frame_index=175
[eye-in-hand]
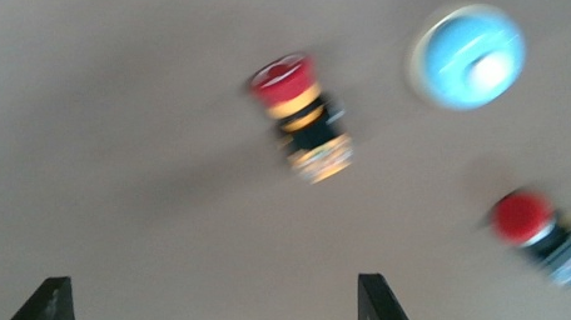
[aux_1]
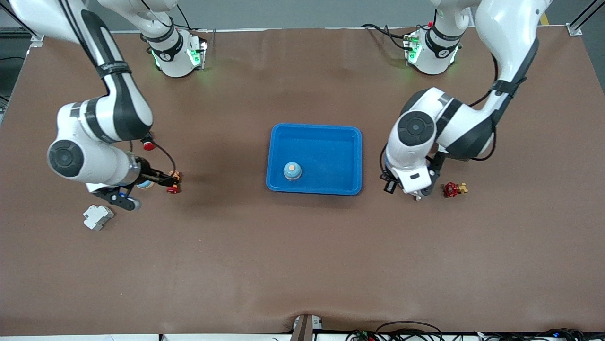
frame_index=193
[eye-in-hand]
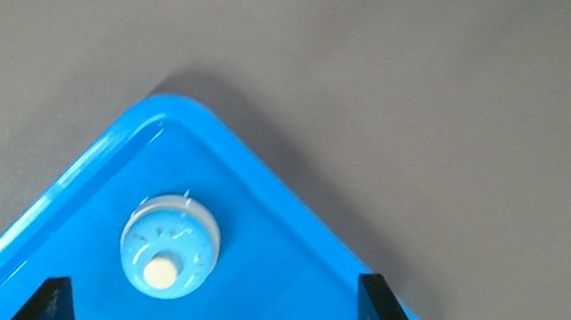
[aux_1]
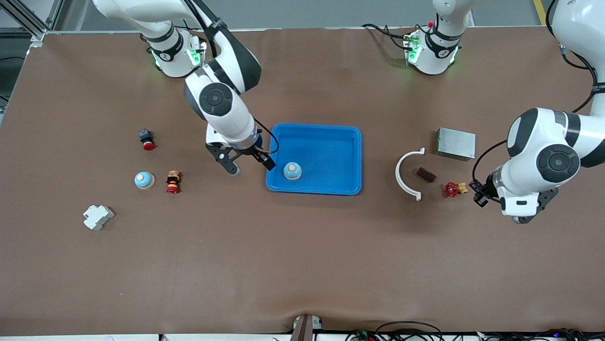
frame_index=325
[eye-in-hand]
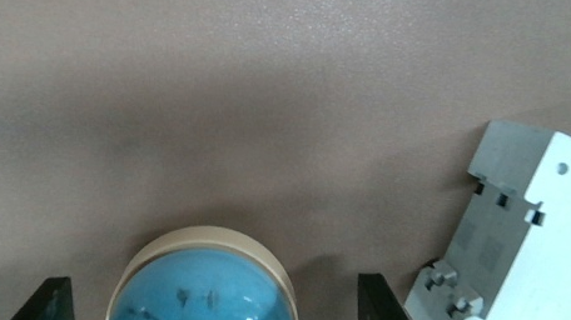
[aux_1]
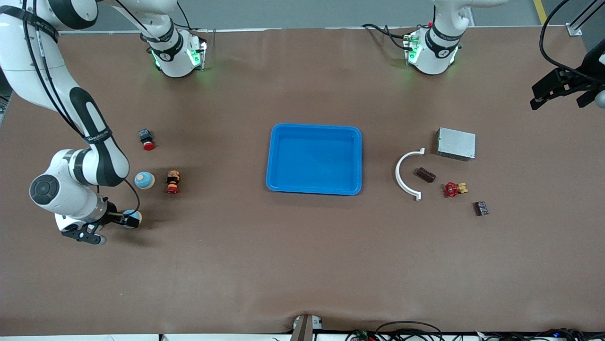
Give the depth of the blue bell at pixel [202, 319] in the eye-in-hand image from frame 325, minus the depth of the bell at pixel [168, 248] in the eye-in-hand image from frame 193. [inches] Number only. -6.1
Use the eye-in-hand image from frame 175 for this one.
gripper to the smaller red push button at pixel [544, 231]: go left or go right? right
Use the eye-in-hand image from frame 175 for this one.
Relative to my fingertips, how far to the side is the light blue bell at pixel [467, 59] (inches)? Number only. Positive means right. 5.6
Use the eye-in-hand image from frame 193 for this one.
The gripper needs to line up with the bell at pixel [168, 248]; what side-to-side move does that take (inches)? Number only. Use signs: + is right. -1.4
